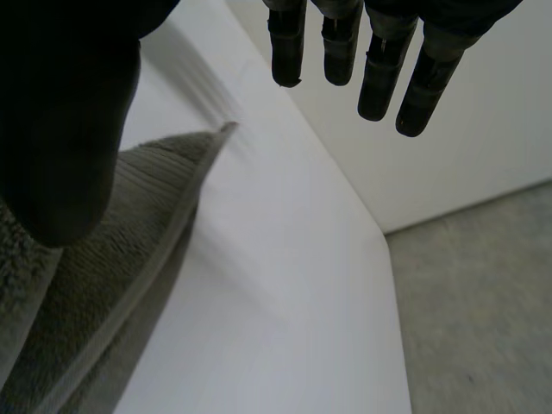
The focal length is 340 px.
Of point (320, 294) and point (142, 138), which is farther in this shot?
point (320, 294)

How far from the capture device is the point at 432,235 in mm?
771

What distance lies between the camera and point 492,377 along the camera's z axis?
52.0 centimetres

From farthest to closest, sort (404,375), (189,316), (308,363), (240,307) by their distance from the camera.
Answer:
(404,375), (308,363), (240,307), (189,316)

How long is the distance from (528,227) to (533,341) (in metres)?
0.228

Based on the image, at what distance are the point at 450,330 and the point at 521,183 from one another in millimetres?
342

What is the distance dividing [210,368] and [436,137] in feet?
1.948

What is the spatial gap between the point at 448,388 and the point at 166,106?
0.593m

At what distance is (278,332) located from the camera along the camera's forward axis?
1.097 ft

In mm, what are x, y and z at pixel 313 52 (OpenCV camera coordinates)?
(69, -259, 577)

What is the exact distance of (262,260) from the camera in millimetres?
357

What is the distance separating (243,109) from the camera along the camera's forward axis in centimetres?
45.0

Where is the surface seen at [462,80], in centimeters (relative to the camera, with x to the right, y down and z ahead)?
(32.3, -21.0, 57.3)

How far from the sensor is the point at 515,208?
692 mm

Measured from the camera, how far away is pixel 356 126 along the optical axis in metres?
0.656

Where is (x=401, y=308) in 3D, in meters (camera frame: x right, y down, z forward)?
(0.262, 0.212, 0.690)

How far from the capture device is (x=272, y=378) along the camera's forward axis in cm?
30.2

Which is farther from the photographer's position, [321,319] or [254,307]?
[321,319]

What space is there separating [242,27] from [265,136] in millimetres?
213

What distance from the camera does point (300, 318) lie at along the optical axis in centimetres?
37.7

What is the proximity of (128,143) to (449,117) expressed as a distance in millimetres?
574

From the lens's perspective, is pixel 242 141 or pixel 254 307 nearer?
pixel 254 307

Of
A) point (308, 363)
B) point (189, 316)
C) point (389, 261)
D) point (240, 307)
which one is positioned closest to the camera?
point (189, 316)
